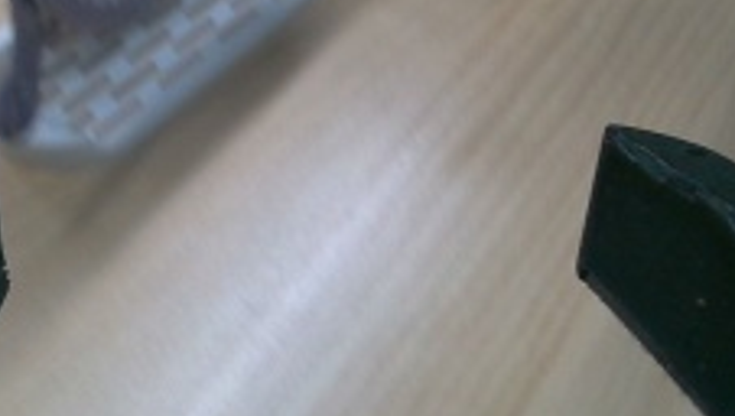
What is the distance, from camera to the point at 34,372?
0.642ft

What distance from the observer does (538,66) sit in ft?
0.929

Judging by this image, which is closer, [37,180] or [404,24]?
[37,180]

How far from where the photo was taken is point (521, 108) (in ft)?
0.889

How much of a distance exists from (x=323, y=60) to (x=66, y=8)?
0.113 metres

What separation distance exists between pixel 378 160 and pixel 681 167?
16.7 cm

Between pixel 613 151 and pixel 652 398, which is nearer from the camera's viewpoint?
pixel 613 151

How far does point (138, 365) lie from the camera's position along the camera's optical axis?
20.2 centimetres

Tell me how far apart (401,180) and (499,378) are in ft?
0.234

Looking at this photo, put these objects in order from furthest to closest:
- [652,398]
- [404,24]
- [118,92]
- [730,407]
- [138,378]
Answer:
[404,24]
[118,92]
[652,398]
[138,378]
[730,407]

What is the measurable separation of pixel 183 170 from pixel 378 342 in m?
0.087

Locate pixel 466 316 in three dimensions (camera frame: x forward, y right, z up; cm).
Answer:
(22.5, 2.9, -3.3)

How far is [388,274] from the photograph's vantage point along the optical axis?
0.750 ft

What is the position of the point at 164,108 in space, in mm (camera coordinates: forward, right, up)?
(247, -74, 36)

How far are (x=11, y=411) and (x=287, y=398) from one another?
0.079 meters

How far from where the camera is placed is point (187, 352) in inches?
8.11

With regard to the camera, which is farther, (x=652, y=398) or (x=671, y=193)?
(x=652, y=398)

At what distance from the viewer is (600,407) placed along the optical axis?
8.55 inches

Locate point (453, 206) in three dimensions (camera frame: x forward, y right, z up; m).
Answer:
(0.245, 0.028, 0.001)

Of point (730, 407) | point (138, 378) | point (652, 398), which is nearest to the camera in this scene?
point (730, 407)

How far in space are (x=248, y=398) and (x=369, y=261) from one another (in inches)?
2.27

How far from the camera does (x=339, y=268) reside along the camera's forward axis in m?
0.228

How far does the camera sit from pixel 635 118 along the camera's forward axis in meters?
0.275
